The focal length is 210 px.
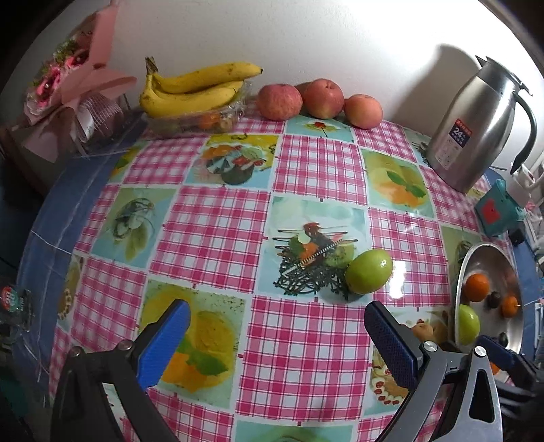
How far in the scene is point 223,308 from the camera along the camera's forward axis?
0.633 feet

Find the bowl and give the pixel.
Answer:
[459,306]

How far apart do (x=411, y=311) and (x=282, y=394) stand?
16.4cm

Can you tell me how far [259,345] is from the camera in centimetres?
17.9

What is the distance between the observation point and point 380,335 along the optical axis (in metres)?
0.09

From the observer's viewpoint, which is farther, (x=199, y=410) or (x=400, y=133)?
(x=400, y=133)

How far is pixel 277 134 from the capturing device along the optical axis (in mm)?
308

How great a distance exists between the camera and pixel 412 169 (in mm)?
285

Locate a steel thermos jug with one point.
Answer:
(476, 126)

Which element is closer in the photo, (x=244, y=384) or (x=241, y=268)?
(x=244, y=384)

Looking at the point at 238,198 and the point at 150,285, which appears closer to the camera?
the point at 150,285

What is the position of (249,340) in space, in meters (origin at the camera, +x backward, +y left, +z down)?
(-0.181, 0.025, 0.095)

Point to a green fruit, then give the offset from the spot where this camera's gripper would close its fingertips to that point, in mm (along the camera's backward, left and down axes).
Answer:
[369, 271], offset (-45, -86, -6)

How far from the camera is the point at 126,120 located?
1.148 feet

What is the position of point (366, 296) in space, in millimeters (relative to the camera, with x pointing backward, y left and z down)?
(-199, -96, 60)

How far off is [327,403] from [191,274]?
0.19m

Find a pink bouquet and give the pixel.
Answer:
[65,88]

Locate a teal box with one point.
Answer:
[496, 213]

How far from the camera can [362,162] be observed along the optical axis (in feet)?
0.92

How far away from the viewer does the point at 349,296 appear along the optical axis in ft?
0.65

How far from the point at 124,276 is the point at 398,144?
48.9 centimetres

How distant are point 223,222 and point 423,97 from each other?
0.47 metres
